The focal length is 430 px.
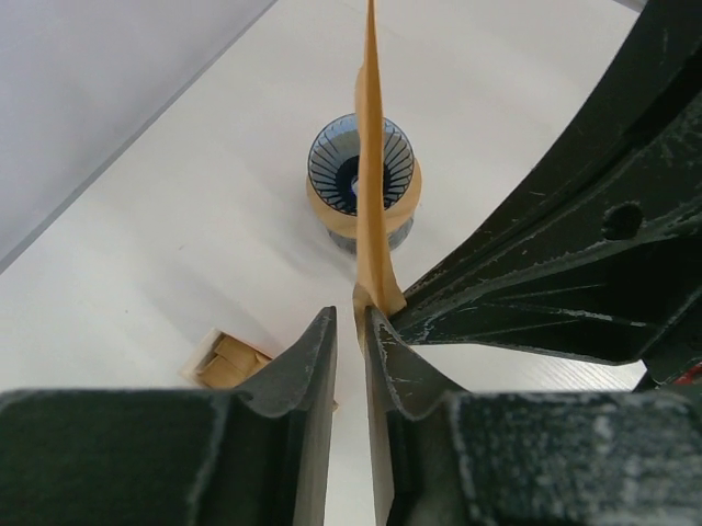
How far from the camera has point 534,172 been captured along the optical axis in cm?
12.1

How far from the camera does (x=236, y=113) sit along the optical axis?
2.005 feet

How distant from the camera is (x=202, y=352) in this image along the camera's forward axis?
39.8cm

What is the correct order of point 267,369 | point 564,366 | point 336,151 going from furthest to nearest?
point 564,366 > point 336,151 > point 267,369

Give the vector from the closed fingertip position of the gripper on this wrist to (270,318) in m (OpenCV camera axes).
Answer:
(-0.102, 0.046, 0.376)

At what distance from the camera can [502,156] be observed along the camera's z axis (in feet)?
1.80

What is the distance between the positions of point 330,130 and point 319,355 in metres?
0.33

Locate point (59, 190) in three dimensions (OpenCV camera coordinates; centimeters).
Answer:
(-41.5, -10.8, 59.7)

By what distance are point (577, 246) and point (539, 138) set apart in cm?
50.8

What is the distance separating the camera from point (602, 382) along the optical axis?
18.38 inches

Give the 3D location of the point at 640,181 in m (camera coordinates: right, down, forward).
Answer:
(0.064, -0.019, 0.095)

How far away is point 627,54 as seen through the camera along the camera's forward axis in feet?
0.33

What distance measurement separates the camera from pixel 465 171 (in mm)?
549

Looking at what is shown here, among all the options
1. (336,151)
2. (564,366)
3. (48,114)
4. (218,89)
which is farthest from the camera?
(218,89)

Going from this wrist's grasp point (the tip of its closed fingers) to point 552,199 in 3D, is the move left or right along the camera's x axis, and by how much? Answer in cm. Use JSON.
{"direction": "right", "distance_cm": 5.5}

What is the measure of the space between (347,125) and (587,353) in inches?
12.43

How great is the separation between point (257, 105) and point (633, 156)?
0.59 metres

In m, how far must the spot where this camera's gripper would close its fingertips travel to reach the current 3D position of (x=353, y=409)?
0.37

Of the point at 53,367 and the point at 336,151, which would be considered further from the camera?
the point at 53,367

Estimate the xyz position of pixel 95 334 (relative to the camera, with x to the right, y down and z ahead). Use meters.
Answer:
(-0.331, 0.087, 0.544)

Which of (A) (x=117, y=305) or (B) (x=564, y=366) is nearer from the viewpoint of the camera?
(B) (x=564, y=366)

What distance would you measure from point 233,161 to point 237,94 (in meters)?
0.11

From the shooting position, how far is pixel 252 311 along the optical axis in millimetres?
530

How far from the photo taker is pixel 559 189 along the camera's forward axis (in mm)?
113

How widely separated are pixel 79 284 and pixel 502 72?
0.64 m

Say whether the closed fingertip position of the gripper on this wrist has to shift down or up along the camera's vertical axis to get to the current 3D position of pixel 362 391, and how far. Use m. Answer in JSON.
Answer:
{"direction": "down", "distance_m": 0.126}
